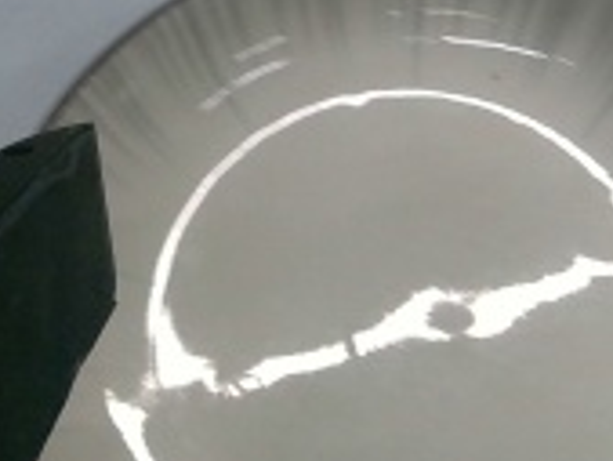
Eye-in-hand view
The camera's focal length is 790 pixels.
Can you tell how far the glossy plate near [422, 306] is from the camera (inches)? Just the number.
Answer: 6.8
How far apart, point to point, are pixel [266, 274] and the glossy plate near [422, 306] (inches)? Just the number.
Answer: 1.4
Depth estimate for pixel [237, 103], please. Give it in inches. Just the number.
Answer: 7.1
hey which is further back, pixel [585, 266] or pixel [41, 313]
Answer: pixel [585, 266]
Would you say pixel [266, 274] sits under 4 inches away from the camera?
Answer: No.
From the camera's point of view, which is nearer: pixel [9, 288] or pixel [375, 430]?
Answer: pixel [9, 288]
